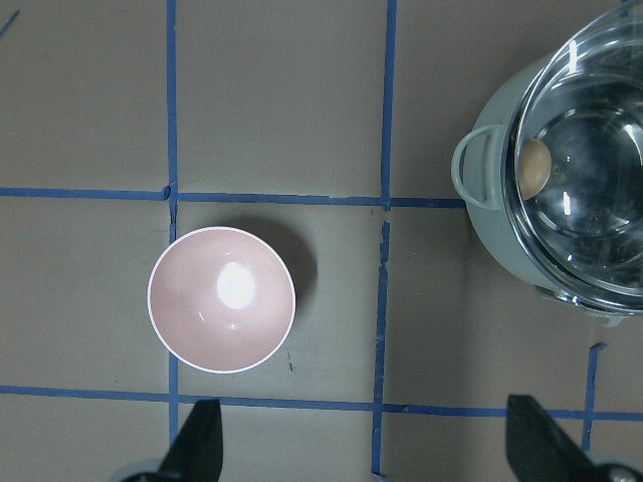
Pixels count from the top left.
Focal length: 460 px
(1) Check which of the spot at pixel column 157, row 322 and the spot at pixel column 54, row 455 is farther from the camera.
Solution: the spot at pixel column 54, row 455
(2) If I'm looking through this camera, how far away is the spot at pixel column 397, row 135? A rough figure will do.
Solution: 51 cm
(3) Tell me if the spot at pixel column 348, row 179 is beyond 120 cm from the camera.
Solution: no
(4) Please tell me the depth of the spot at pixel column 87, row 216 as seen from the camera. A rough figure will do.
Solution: 53 cm
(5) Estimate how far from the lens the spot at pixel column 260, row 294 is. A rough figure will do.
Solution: 52 cm
